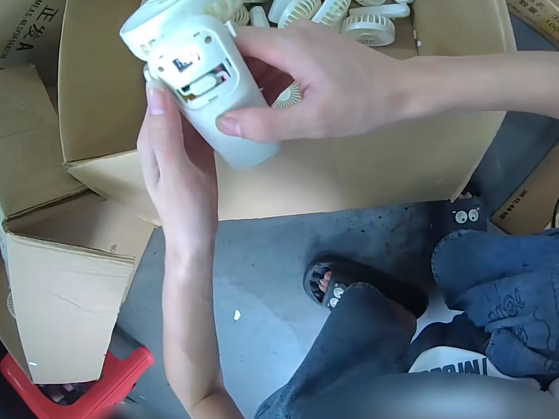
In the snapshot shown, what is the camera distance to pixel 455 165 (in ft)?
0.947

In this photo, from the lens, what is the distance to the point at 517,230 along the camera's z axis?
0.403 m

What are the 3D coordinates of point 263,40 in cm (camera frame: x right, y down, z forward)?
(-1.2, -9.0, 14.2)

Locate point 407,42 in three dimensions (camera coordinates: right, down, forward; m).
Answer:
(0.219, -0.298, 0.431)

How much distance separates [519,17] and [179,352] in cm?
80.5

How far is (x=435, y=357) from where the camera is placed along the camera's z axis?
0.824 feet

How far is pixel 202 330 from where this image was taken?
0.855ft

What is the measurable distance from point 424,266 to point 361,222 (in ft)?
0.530

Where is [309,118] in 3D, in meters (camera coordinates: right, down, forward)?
(0.015, -0.048, 0.150)

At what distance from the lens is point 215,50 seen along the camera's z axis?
128mm

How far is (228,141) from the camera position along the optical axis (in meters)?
0.184

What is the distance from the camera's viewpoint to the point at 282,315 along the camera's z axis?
662mm

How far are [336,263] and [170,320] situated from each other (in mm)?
412

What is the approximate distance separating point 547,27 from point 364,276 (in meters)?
0.674

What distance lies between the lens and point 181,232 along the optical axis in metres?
0.184

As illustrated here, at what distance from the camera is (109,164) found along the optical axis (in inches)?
12.94
